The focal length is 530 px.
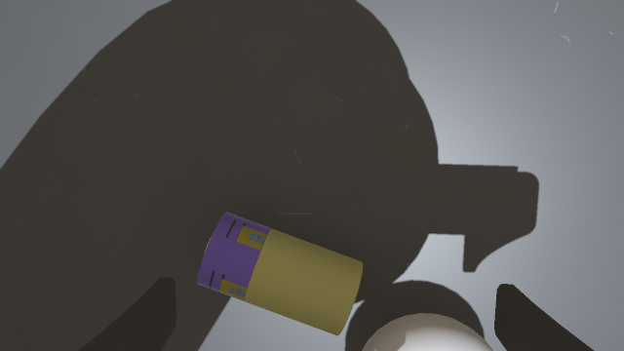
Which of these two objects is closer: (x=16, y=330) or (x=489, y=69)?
(x=489, y=69)

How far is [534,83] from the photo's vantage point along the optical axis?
177 millimetres

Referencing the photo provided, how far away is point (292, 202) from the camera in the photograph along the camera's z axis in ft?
0.619

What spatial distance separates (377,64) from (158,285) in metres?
0.100

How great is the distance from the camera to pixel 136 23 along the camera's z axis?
0.183 m

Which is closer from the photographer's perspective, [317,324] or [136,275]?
[317,324]

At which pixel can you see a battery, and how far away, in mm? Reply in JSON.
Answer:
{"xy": [281, 273], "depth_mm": 166}

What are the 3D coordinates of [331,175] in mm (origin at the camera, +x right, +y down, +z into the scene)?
(7, 0, 186)

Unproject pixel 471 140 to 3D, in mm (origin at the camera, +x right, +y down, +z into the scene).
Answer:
(55, -12, 182)

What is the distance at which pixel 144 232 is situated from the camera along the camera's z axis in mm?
194

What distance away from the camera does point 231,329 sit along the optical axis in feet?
0.646

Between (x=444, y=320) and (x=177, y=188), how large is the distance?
0.334 ft

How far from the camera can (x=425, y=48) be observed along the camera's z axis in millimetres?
178

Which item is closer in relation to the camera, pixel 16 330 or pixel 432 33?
pixel 432 33

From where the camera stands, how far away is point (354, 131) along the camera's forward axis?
0.184m

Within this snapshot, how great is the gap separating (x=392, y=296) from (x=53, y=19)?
0.509 feet

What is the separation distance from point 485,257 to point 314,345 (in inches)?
2.75

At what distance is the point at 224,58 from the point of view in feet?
0.599
